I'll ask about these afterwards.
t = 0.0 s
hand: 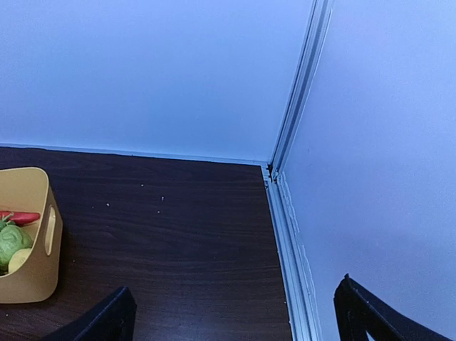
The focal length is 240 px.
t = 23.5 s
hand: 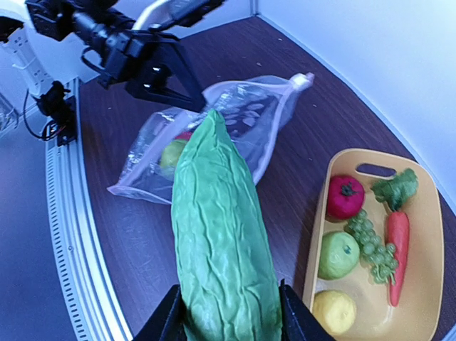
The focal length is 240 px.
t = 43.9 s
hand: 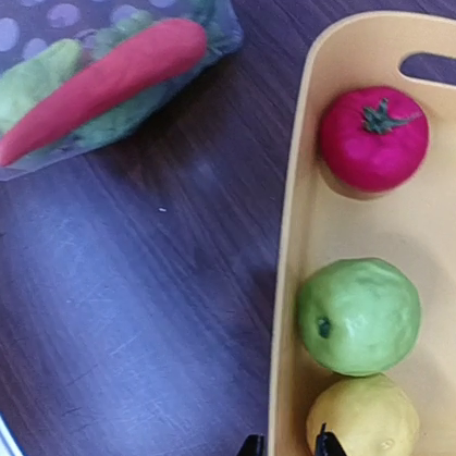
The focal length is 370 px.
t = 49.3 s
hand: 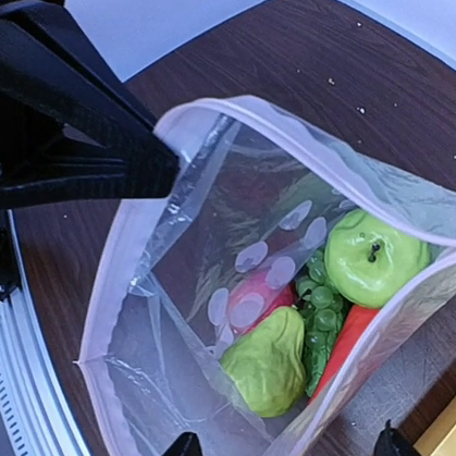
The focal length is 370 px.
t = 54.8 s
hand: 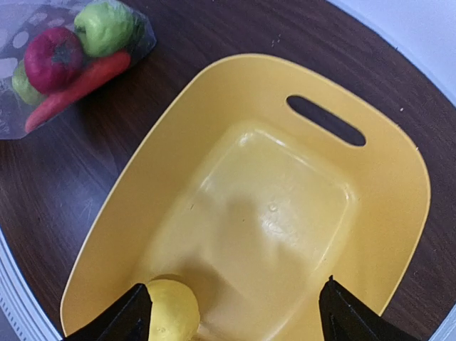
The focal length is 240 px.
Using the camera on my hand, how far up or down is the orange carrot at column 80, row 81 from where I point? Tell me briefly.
Nudge it 8.8 cm up.
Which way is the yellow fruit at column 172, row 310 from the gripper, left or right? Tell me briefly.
Should be left.
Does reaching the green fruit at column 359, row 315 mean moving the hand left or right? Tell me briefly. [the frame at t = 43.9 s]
Right, that's it.
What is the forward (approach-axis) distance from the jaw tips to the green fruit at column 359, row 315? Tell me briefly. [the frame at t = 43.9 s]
Approximately 10.8 cm.
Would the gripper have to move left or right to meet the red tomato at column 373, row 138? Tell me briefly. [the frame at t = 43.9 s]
Right for the red tomato at column 373, row 138.
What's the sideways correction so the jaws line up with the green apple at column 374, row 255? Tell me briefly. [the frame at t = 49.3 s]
Roughly 5.9 cm right for the green apple at column 374, row 255.
